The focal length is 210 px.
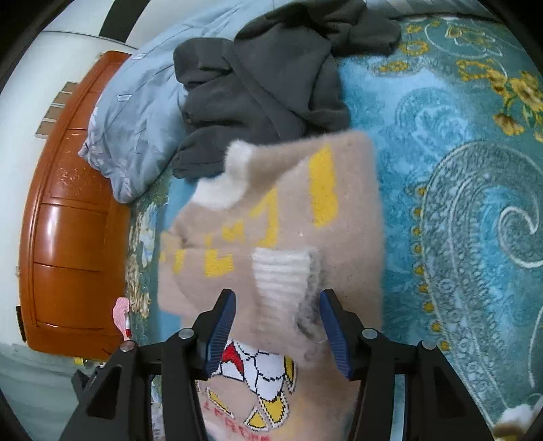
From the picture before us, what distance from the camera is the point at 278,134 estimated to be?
0.639 ft

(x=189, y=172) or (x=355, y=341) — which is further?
(x=189, y=172)

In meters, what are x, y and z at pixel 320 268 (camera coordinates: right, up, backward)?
(0.029, -0.020, -0.127)

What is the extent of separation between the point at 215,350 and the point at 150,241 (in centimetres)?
58.6

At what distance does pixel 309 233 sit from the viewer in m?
0.135

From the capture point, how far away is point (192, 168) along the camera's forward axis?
333mm

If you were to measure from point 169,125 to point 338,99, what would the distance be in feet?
1.381

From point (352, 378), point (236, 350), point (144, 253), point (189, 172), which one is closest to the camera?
point (352, 378)

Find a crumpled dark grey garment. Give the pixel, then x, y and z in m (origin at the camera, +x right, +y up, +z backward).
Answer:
(268,78), at (-0.008, 0.182, -0.188)

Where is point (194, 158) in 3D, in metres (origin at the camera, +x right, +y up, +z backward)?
(-0.138, 0.134, -0.319)

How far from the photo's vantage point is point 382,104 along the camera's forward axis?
0.154m

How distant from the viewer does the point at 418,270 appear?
12.6 centimetres

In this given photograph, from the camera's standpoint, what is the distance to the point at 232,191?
23.5 cm

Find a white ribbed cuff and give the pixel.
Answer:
(282, 275)

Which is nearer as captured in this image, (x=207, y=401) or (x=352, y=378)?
(x=352, y=378)

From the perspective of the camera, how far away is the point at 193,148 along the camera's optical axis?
0.313 meters

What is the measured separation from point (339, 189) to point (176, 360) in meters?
0.123

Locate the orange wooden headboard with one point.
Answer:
[71, 237]

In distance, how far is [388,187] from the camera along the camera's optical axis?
149mm

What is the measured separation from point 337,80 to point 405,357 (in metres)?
0.239
